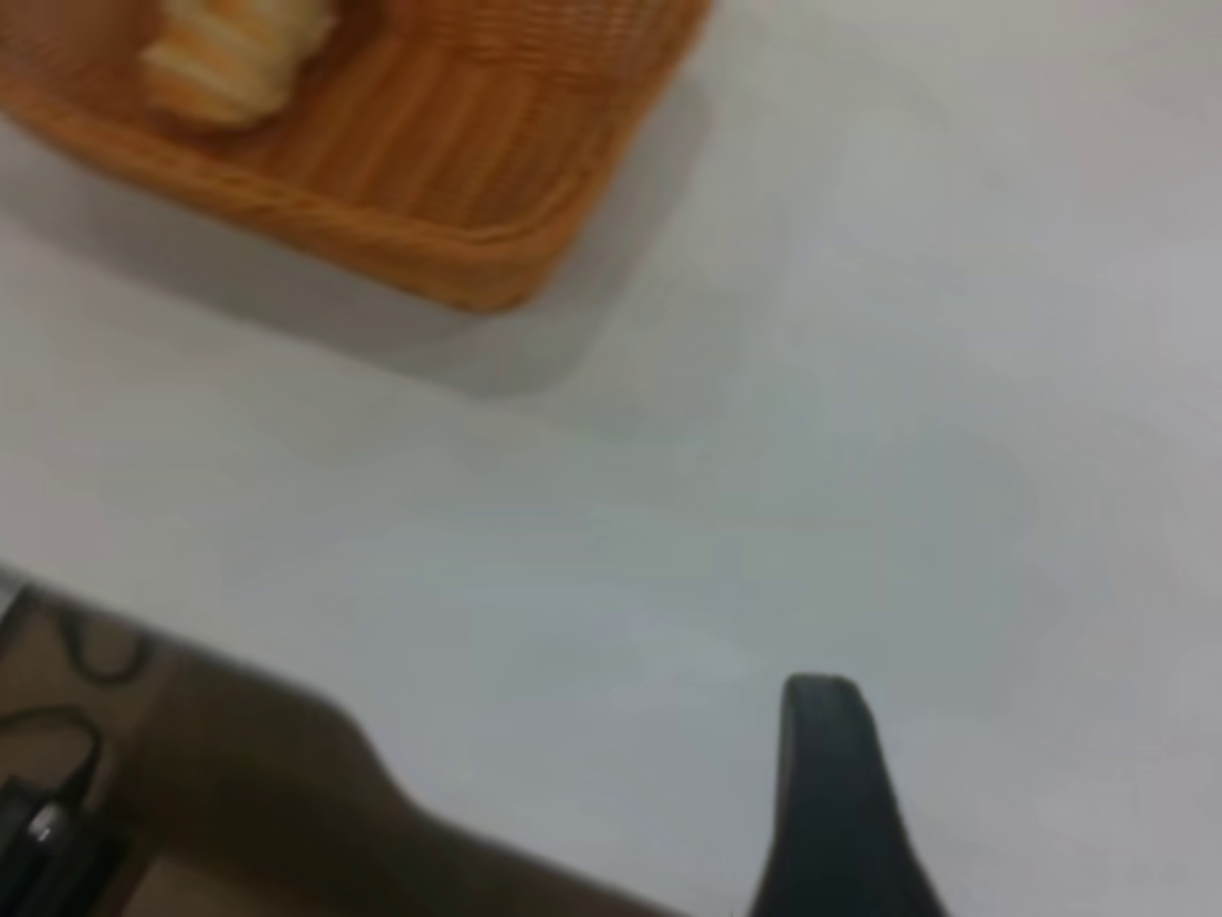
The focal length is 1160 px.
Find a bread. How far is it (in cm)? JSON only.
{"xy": [231, 58], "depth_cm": 50.7}
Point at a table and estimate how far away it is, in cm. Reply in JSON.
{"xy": [917, 381], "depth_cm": 50.1}
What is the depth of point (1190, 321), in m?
0.516
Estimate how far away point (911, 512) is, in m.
0.472
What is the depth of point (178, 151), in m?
0.436
